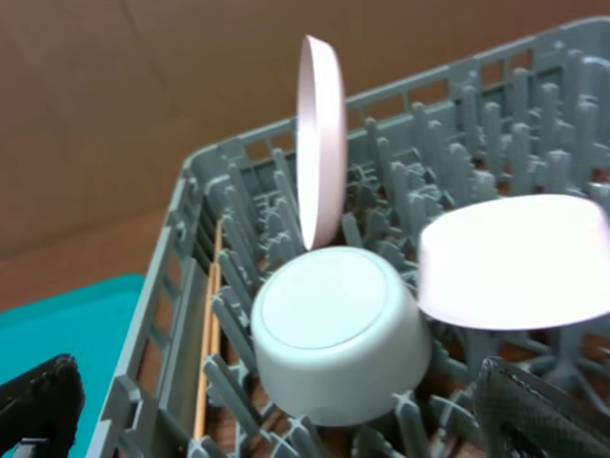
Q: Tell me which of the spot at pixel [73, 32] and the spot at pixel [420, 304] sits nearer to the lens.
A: The spot at pixel [420, 304] is nearer.
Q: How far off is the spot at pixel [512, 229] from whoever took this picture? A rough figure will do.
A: 25 centimeters from the camera.
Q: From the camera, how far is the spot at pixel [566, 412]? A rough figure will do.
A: Roughly 7 centimeters.
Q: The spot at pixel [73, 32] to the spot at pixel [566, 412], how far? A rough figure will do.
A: approx 61 centimeters
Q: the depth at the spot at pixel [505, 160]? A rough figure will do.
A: Approximately 43 centimeters.
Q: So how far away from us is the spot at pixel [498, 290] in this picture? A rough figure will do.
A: Roughly 23 centimeters.
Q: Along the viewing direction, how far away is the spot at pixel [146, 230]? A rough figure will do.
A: Looks like 61 centimeters.
